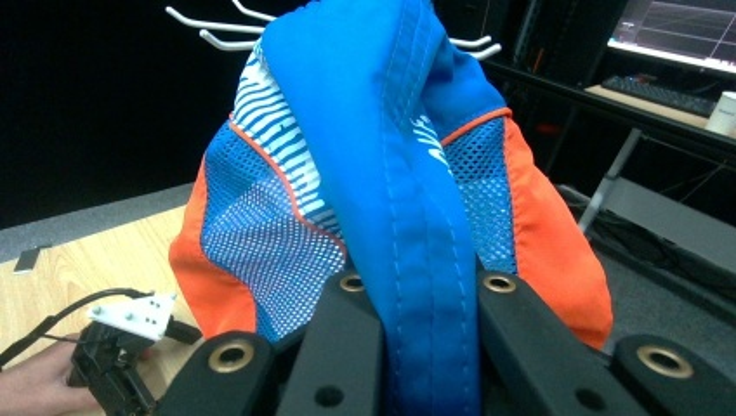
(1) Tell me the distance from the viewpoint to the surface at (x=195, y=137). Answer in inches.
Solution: About 59.4 inches.
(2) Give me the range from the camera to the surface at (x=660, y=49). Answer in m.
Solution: 1.299 meters from the camera.
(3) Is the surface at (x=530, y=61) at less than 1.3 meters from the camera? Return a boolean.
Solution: False
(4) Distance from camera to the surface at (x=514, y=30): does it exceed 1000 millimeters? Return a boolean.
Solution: True
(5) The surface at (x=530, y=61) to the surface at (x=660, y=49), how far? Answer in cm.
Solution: That's roughly 90.1 centimeters.
